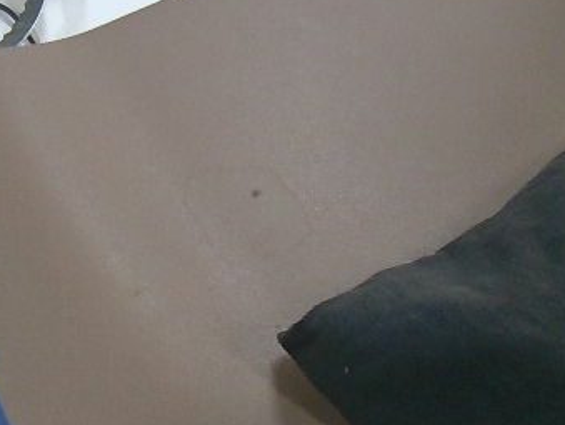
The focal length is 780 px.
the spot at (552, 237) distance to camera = 28 cm
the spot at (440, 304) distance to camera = 26 cm
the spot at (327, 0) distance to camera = 36 cm
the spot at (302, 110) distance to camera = 32 cm
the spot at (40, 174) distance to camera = 30 cm
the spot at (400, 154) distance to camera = 31 cm
